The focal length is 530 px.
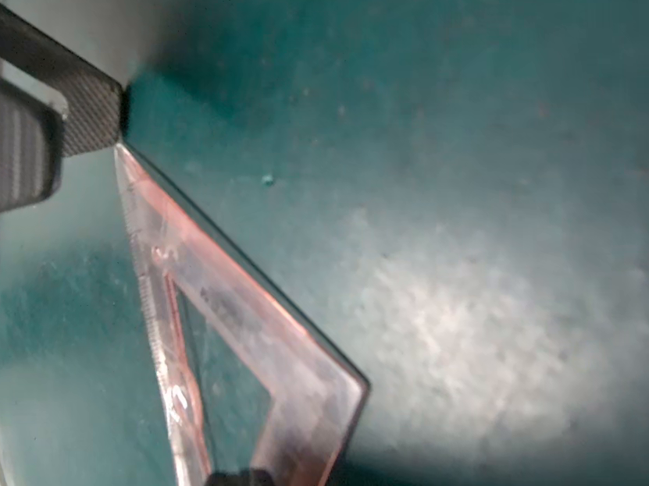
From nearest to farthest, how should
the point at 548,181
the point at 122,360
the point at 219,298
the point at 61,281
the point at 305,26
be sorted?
the point at 548,181, the point at 305,26, the point at 219,298, the point at 122,360, the point at 61,281

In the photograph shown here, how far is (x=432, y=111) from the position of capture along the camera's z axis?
76 millimetres

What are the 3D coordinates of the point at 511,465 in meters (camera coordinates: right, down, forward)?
(0.023, 0.026, 0.075)

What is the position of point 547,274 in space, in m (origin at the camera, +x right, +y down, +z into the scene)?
(0.025, 0.003, 0.069)

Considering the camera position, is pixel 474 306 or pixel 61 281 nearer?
pixel 474 306

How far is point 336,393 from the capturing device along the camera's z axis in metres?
0.092

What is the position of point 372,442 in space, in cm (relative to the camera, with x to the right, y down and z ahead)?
(0.7, 2.9, 8.8)

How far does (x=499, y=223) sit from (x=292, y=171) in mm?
36

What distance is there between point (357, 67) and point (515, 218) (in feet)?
0.103

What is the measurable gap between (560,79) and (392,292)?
0.112ft

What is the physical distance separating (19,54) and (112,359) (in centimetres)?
8.3

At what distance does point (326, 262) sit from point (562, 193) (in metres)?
0.037

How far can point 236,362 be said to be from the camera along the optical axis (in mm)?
109

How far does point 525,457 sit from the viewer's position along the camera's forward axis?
0.073m

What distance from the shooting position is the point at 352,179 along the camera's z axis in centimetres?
8.6

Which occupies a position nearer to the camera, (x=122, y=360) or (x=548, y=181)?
(x=548, y=181)

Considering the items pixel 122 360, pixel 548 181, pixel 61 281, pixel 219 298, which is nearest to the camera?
pixel 548 181

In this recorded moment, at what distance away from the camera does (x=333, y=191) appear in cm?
8.8

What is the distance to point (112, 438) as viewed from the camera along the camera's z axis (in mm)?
151

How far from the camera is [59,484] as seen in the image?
0.187 meters

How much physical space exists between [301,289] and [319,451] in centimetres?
2.6

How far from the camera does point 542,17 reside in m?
0.066

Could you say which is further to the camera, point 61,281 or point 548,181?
point 61,281
